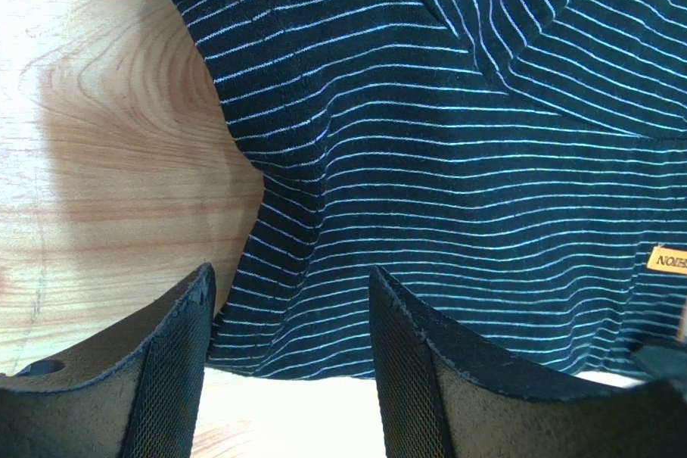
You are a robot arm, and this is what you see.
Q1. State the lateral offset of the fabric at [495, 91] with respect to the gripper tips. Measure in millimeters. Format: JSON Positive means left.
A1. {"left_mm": -66}

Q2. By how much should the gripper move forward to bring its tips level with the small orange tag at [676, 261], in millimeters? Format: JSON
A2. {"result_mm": 39}

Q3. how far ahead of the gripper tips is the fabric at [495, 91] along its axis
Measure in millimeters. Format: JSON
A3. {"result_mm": 51}

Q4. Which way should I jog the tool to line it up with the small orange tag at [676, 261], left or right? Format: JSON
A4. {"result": "right"}

